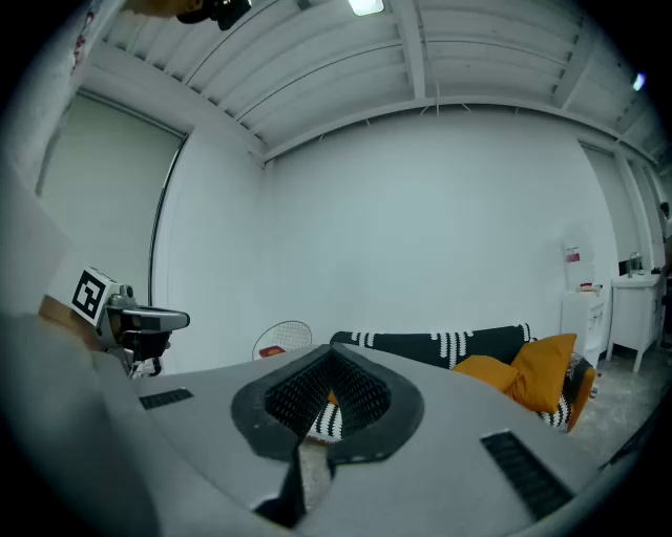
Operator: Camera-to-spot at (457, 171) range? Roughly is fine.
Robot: 1.0 m.
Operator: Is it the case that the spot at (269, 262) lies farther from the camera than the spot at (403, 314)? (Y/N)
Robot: Y.
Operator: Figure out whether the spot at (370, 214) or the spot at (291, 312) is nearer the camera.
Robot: The spot at (370, 214).
